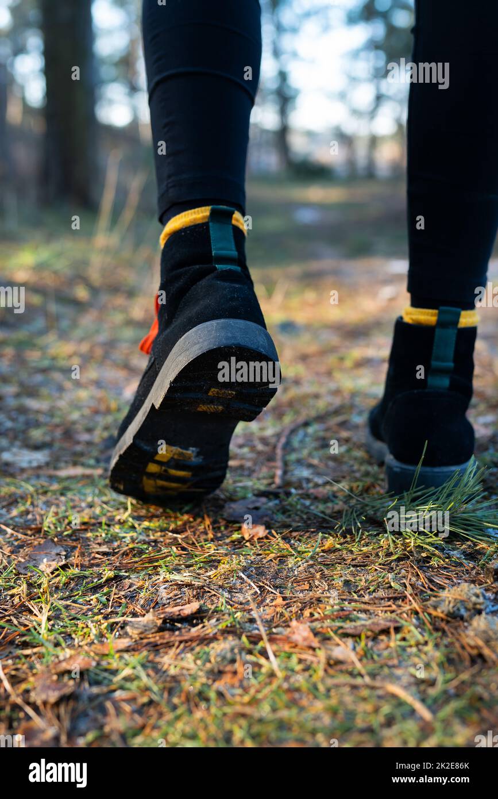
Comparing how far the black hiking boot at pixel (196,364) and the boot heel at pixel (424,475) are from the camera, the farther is the boot heel.
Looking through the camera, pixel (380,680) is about 52.7cm away.
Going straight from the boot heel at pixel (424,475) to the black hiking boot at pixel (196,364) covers 24.4cm.
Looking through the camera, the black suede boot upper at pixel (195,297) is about 65.9cm away.
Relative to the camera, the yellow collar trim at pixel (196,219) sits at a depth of 67.1cm.
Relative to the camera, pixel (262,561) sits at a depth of 67.3cm.
